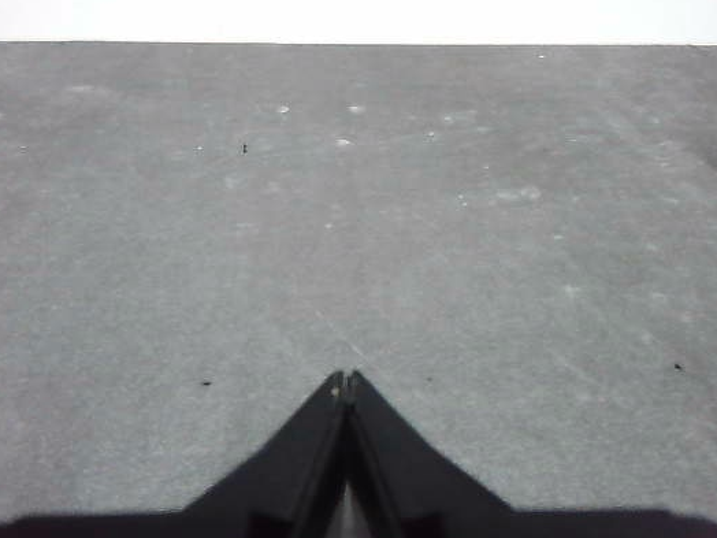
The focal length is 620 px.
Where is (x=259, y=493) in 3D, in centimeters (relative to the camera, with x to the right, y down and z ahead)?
(-1.3, 3.0, 8.3)

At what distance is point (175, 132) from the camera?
0.488 metres

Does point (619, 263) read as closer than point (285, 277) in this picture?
No

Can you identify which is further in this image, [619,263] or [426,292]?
[619,263]

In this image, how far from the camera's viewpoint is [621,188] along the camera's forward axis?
43.8 cm

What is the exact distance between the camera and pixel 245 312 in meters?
0.312

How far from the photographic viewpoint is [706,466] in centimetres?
24.8

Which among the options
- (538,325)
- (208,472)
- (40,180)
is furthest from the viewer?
(40,180)

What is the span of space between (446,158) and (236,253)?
19.5 centimetres

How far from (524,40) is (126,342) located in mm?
596

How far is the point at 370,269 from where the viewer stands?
1.142ft

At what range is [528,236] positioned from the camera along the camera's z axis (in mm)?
382

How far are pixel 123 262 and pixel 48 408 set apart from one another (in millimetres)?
105

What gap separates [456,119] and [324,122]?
0.369ft

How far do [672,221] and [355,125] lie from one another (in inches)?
9.73

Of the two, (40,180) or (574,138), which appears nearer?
(40,180)

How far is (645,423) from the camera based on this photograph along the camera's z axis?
0.867ft

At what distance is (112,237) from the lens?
0.363 metres

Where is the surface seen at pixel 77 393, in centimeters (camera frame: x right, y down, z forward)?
(-12.0, 5.3, 26.4)

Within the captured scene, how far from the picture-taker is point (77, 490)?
0.743ft

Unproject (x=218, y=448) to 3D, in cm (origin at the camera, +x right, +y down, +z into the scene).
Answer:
(-5.5, 7.1, 24.4)

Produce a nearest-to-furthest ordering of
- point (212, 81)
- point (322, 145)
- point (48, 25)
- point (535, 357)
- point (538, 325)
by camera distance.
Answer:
point (535, 357) < point (538, 325) < point (322, 145) < point (212, 81) < point (48, 25)

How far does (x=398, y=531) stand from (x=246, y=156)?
40.8 cm
